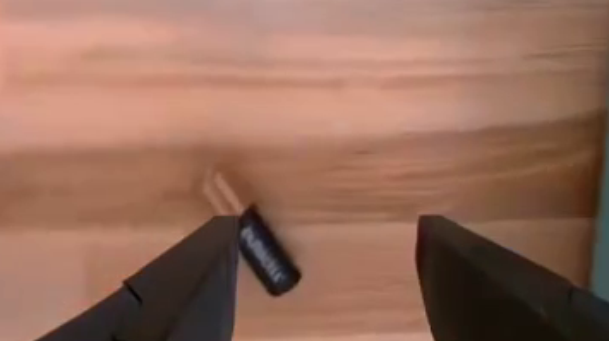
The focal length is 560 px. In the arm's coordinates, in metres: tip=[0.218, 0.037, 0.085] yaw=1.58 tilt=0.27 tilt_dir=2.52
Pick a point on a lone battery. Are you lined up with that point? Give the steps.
Lone battery: pixel (258, 245)
Going straight down, the gripper lands at: (261, 172)
Gap right in the image ≈ -0.002 m
Gap up in the image ≈ -0.023 m
Image right, in the arm's axes = (cos(yaw), sin(yaw)) = (cos(1.58), sin(1.58)) = (-0.009, 1.000)
Image up, in the arm's axes = (-sin(yaw), cos(yaw)) = (-1.000, -0.009)
Move = gap right × image right + gap up × image up = -0.002 × (-0.009, 1.000) + (-0.023) × (-1.000, -0.009) = (0.023, -0.002) m
Target = tip + move = (0.218, 0.037) + (0.023, -0.002) = (0.241, 0.035) m
Length of the move = √(0.023² + (-0.002)²) = 0.023 m
Lined up (within 0.02 m)? 0.023 ≥ 0.02, so no
